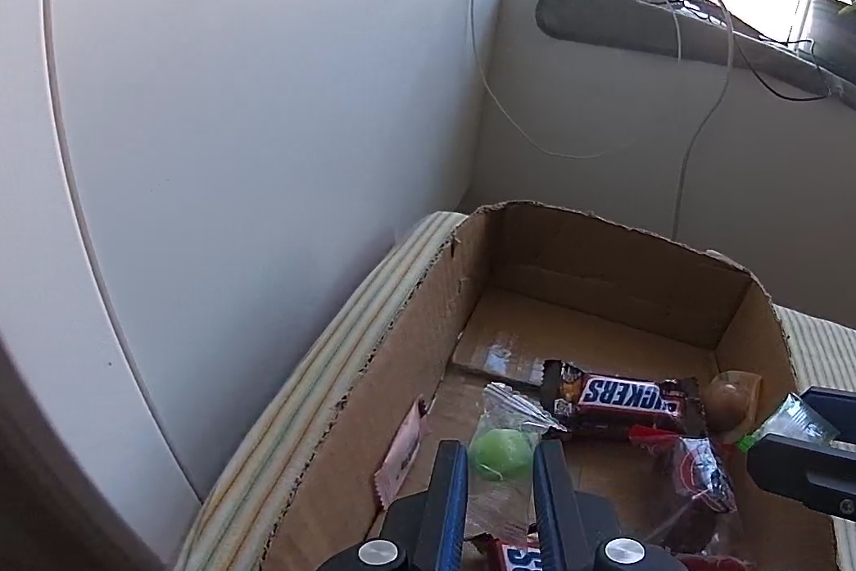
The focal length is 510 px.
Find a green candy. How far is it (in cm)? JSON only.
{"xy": [502, 452], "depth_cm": 12.9}
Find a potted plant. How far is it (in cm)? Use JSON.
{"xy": [853, 34], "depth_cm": 49.5}
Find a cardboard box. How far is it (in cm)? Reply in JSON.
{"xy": [525, 286], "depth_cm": 31.4}
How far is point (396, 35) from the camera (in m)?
0.295
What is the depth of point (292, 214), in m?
0.238
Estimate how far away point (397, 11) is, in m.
0.281
